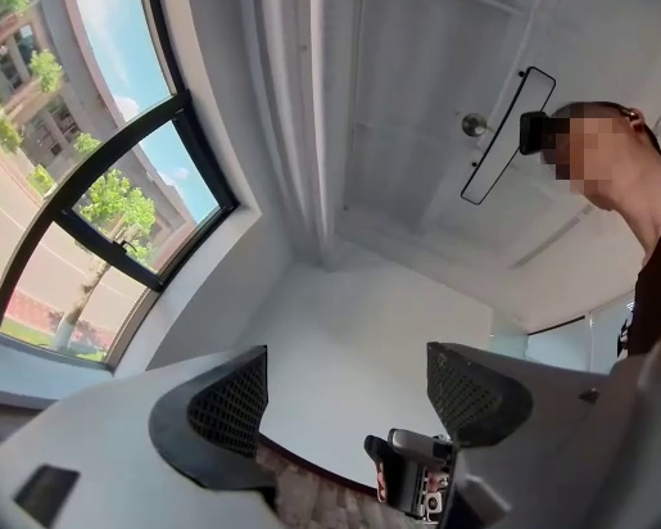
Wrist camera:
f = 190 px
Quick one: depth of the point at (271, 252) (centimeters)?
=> 183.0 centimeters
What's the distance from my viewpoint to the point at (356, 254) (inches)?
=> 94.5 inches
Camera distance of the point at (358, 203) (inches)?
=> 109.8 inches
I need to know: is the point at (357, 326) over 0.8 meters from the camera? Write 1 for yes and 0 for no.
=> 1
